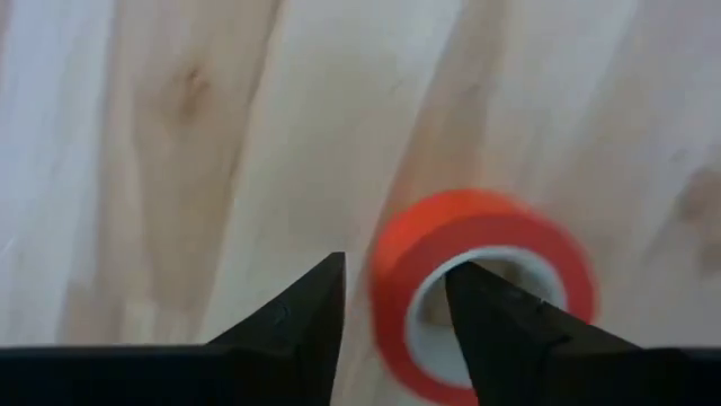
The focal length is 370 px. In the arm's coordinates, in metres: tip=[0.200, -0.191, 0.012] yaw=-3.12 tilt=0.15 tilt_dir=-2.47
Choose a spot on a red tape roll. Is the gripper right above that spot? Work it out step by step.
Red tape roll: at (487, 221)
Going straight down, the gripper lands at: (397, 270)
Error right in the image ≈ 0.023 m
Error up in the image ≈ 0.016 m
Image right, in the arm's axes = (cos(yaw), sin(yaw)) = (cos(-3.12), sin(-3.12)) = (-1.000, -0.022)
Image up, in the arm's axes = (-sin(yaw), cos(yaw)) = (0.022, -1.000)
Move = error right · image right + error up · image up = 0.023 · (-1.000, -0.022) + 0.016 · (0.022, -1.000) = (-0.023, -0.017) m
New position = tip + move = (0.200, -0.191) + (-0.023, -0.017) = (0.177, -0.208) m
Length of the move = √((-0.023)² + (-0.017)²) = 0.029 m
Lined up (within 0.02 m)? 0.029 ≥ 0.02, so no
